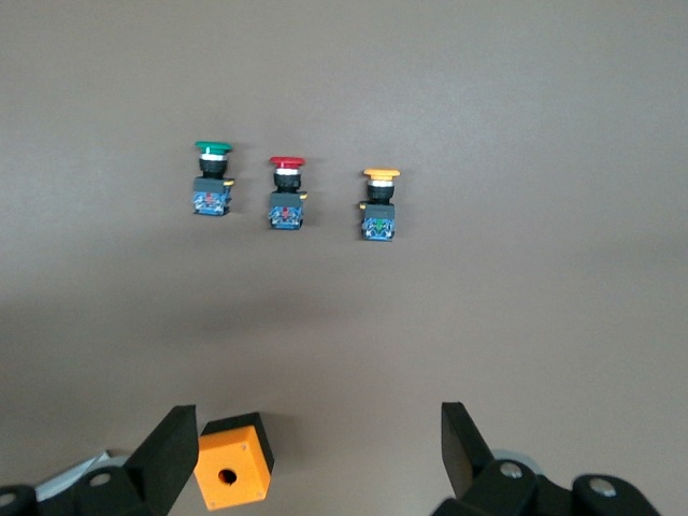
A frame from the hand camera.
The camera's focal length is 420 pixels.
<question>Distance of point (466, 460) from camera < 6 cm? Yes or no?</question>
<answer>No.</answer>
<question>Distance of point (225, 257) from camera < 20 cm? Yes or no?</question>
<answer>No.</answer>
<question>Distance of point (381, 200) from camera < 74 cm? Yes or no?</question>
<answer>Yes.</answer>
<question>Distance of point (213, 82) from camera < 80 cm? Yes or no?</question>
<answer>Yes.</answer>
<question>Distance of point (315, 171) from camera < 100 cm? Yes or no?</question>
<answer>Yes.</answer>
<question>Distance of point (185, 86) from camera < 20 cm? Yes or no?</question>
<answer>No.</answer>
